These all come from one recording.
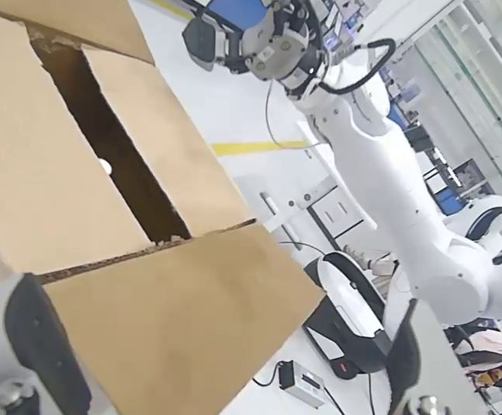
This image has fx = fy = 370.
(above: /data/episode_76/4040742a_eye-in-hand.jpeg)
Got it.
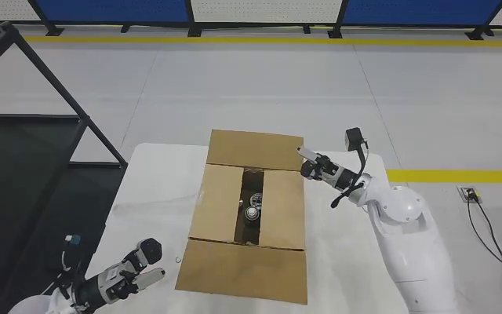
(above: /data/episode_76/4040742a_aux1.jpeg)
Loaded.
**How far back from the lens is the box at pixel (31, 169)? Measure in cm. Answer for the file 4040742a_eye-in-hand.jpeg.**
23.3 centimetres

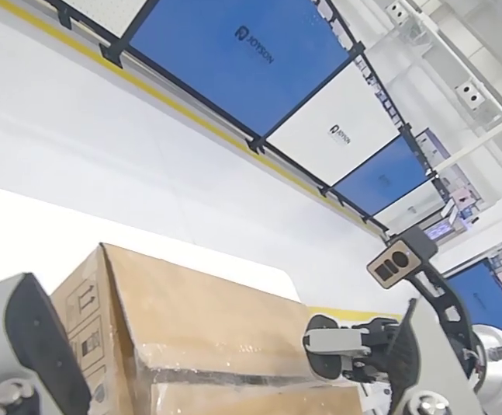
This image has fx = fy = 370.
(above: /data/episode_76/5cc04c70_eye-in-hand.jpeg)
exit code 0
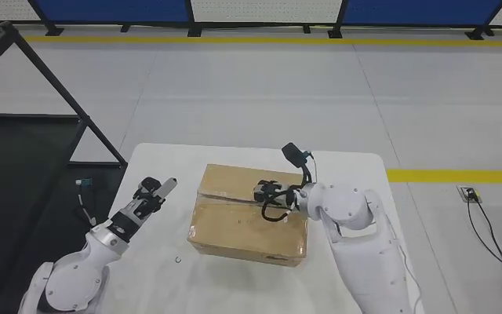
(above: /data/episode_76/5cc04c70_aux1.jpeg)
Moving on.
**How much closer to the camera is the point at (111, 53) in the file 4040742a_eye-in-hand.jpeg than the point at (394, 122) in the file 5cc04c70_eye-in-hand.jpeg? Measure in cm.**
370.5 centimetres

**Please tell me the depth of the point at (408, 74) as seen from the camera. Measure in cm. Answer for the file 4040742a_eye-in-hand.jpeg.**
865.7 centimetres

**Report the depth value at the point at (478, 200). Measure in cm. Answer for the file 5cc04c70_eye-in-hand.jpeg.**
756.3 centimetres

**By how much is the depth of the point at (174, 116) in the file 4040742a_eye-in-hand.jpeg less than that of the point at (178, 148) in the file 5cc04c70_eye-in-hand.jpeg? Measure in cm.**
201.5 centimetres

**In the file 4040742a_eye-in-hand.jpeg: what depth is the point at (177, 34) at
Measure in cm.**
358.1 centimetres

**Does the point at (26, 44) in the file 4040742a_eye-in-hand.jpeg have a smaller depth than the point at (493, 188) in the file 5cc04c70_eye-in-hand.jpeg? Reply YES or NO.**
YES

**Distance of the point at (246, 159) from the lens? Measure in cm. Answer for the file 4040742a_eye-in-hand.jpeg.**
311.4 centimetres

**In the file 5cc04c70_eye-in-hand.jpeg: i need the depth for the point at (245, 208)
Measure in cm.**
275.5 centimetres

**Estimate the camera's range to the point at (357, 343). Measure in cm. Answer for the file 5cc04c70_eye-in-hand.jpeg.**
30.5 centimetres

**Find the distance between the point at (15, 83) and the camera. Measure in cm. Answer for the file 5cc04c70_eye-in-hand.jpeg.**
163.0 centimetres

